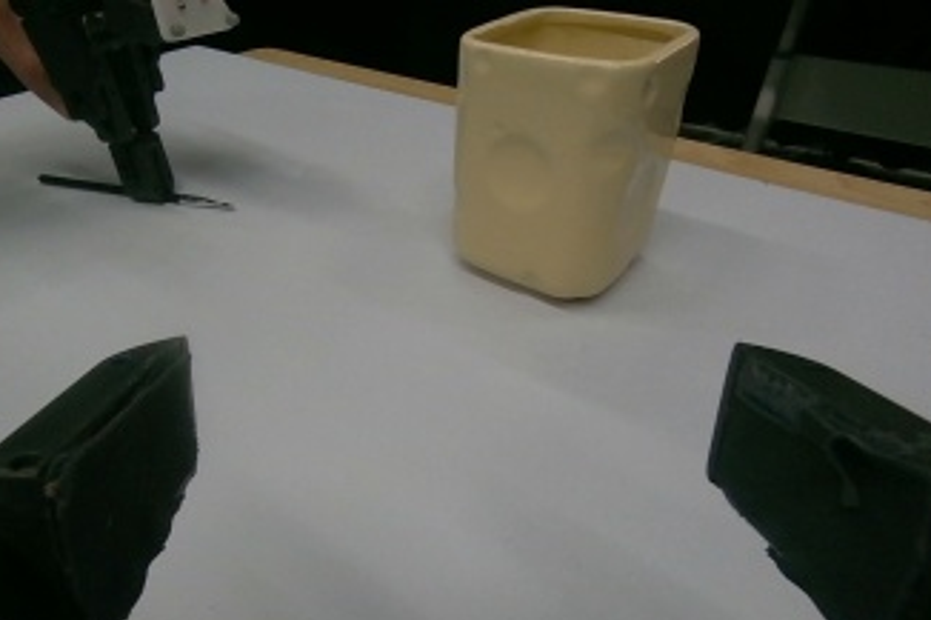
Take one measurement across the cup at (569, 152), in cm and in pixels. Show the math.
Real size: about 9.8 cm
Opposite edges: (455, 136), (667, 167)
Apparent size = sqrt((667 - 455)^2 + (167 - 136)^2) = 214 px
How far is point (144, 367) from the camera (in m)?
0.08
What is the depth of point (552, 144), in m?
0.25
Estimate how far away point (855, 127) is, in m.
1.44
